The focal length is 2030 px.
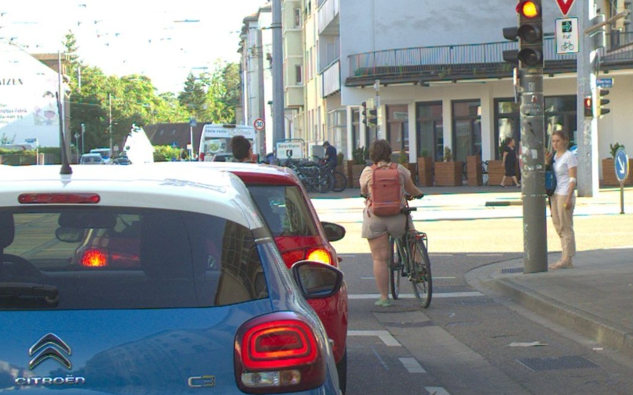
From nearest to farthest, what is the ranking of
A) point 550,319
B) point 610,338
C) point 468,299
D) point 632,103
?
point 610,338
point 550,319
point 468,299
point 632,103

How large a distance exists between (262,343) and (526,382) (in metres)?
8.05

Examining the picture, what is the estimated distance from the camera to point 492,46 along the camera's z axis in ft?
243

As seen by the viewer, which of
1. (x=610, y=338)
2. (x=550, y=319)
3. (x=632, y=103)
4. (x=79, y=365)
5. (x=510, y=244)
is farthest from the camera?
(x=632, y=103)

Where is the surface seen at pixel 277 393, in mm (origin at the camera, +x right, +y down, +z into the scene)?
(-110, 554, 5762)

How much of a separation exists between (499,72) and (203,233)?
6109 centimetres

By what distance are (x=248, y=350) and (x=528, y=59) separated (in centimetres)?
6891

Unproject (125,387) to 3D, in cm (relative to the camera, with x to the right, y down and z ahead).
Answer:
(-53, 52, 559)

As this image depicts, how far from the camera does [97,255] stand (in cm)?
568

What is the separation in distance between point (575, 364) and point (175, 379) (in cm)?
930

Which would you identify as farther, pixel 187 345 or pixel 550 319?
pixel 550 319

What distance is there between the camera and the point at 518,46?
243 feet

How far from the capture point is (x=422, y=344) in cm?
1670

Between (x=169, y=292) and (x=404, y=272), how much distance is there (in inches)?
584

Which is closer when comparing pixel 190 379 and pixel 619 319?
pixel 190 379

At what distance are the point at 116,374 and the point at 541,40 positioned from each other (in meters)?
69.3

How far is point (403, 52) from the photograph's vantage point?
7379cm

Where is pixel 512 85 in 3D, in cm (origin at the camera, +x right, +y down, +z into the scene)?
(680, -387, 7031)

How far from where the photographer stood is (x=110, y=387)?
558 centimetres

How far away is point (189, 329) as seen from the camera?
5.71 meters

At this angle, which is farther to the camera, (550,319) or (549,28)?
(549,28)

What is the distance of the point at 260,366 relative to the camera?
576 cm

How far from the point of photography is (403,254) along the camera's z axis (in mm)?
20393
